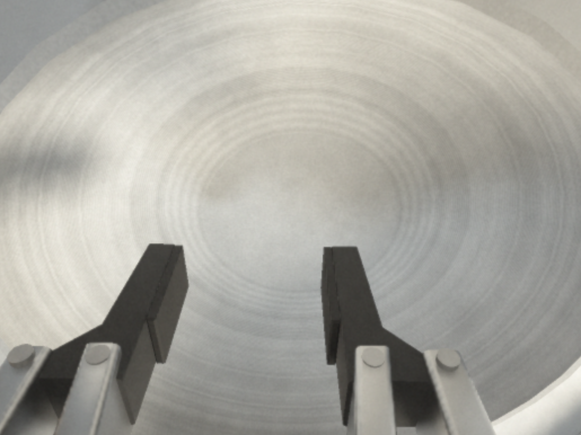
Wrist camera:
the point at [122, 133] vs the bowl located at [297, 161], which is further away The bowl located at [297, 161].
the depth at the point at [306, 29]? Roughly 99mm.
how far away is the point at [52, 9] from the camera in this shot Roughly 116mm.
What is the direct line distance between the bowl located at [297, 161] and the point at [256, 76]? Roughly 34mm.
